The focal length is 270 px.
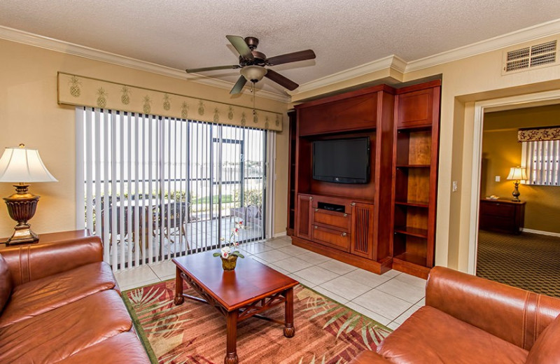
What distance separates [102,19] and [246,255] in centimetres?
333

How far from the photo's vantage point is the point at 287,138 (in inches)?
207

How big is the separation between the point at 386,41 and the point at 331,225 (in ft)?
8.16

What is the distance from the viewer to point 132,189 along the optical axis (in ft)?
11.7

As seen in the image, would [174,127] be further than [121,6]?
Yes

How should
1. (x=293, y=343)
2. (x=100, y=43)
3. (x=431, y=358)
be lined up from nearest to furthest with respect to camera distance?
(x=431, y=358) < (x=293, y=343) < (x=100, y=43)

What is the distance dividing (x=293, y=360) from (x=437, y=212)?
2454 mm

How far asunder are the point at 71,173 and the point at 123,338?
255 cm

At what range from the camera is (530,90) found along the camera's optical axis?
2834 mm

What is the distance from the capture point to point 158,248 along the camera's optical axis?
12.5 ft

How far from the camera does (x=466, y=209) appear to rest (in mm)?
3424

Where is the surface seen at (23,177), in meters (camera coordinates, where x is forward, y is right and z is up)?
(2.38, -2.27, 0.04)

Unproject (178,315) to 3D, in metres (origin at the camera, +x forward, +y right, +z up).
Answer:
(2.42, -0.92, -1.20)

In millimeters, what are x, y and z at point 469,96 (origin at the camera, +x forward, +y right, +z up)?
(3117, 2194, 986)

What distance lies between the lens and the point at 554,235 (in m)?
5.54

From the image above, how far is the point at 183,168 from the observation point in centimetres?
395

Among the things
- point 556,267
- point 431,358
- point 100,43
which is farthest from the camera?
point 556,267

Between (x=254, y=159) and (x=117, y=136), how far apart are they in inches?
83.2

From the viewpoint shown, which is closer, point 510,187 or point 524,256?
point 524,256

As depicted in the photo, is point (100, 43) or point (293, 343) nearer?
point (293, 343)

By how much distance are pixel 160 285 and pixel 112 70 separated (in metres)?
2.67

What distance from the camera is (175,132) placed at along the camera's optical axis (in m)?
3.85

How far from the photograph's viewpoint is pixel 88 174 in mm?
3236
